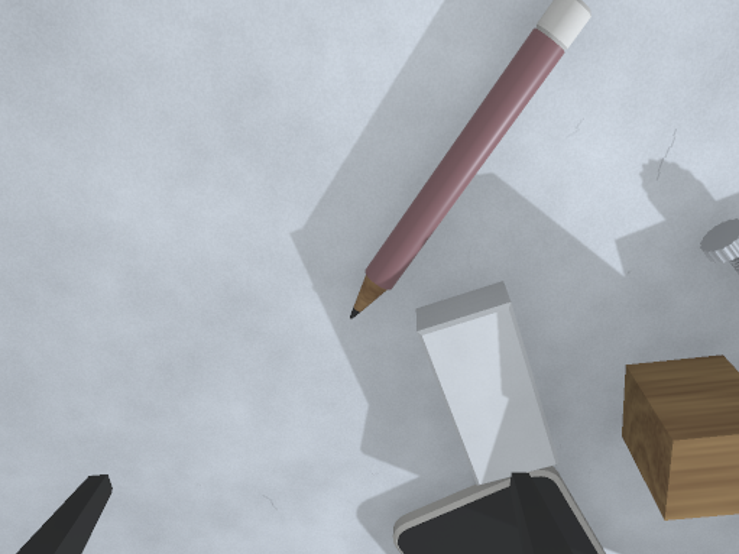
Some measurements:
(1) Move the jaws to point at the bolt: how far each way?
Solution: Right 122 mm, up 20 mm
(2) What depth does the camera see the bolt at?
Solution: 184 mm
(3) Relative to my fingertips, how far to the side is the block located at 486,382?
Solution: Right 48 mm
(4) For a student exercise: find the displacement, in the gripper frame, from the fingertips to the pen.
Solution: Right 41 mm, up 50 mm, forward 84 mm
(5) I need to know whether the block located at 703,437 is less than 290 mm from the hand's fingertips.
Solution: Yes
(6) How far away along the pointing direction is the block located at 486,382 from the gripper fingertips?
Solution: 71 mm
